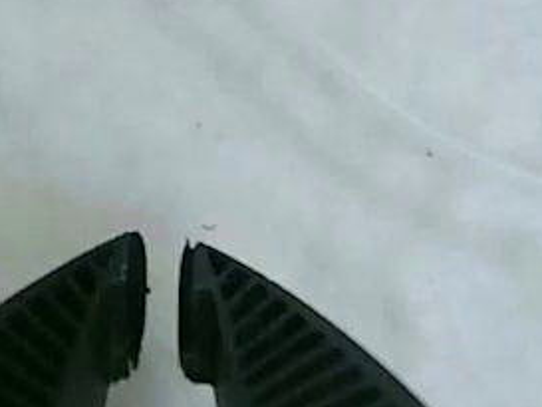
> How far is the spot at <485, 296> from me, looking through this camera in inches? No need to be exact. Digits only.
6
> Compute the depth of the spot at <409, 191> in camera coordinates. Answer in inches. No need to be exact. Digits only.
6
> Does the spot at <173, 64> fall at a range of less than 13 in from the camera?
Yep.
